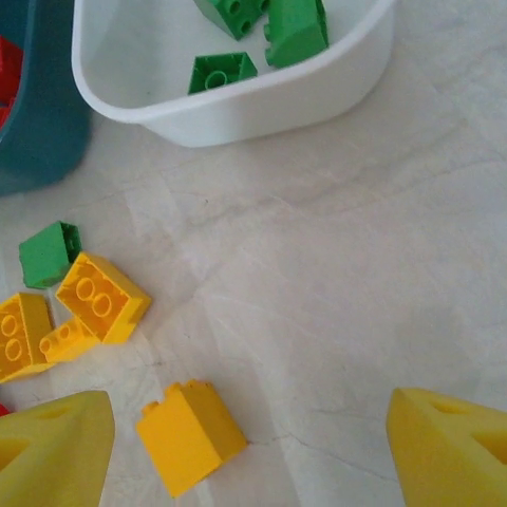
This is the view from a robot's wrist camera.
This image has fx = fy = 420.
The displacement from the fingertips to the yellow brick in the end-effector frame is 3 cm to the left, 8 cm down and 6 cm forward.
